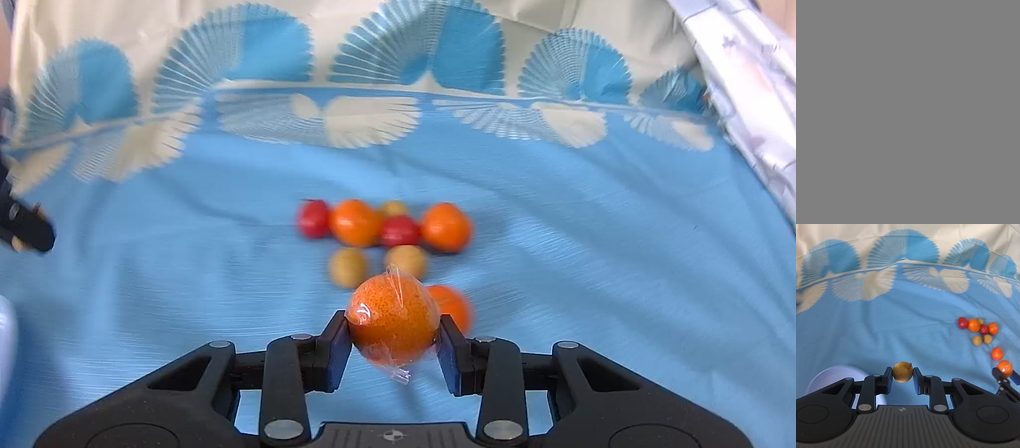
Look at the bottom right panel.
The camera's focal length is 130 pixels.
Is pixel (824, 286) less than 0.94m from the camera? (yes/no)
yes
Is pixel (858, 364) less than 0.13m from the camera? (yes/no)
no
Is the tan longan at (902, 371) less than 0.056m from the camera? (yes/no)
no
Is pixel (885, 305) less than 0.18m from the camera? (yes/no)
no
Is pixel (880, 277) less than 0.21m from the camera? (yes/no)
no
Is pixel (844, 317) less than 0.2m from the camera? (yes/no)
no
